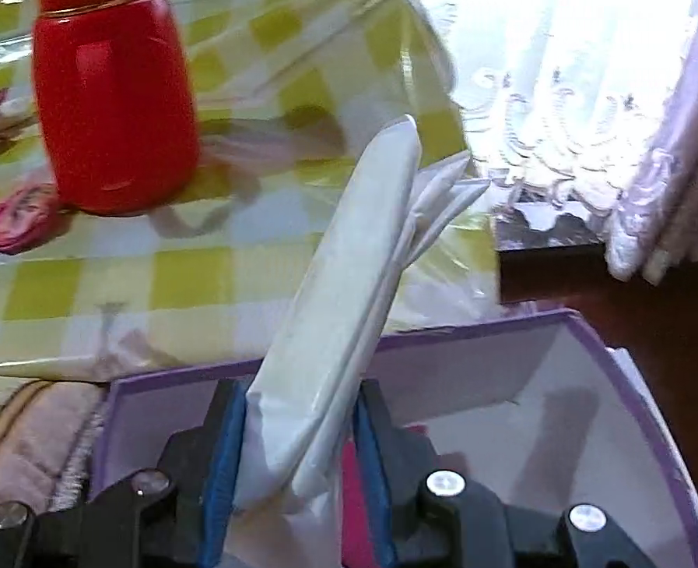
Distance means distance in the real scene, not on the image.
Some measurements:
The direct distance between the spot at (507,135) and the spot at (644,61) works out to 0.43 m.
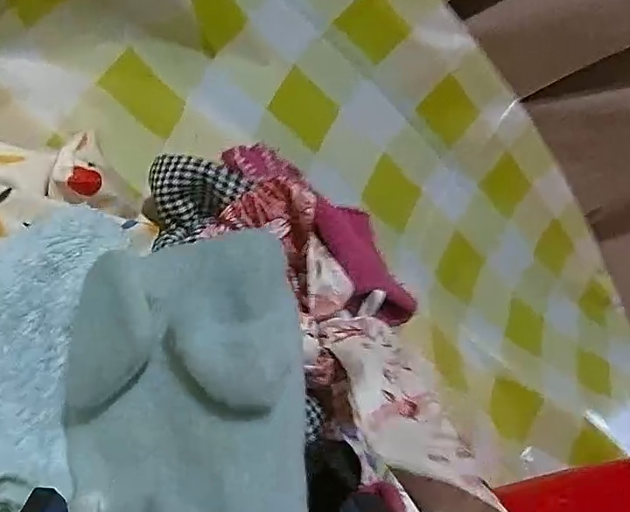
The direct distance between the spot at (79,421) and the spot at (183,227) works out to 0.11 m.
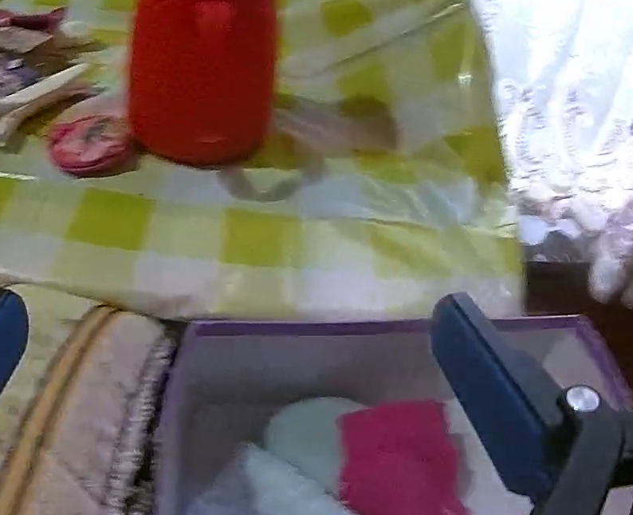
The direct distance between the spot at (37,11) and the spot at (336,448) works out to 0.67 m.
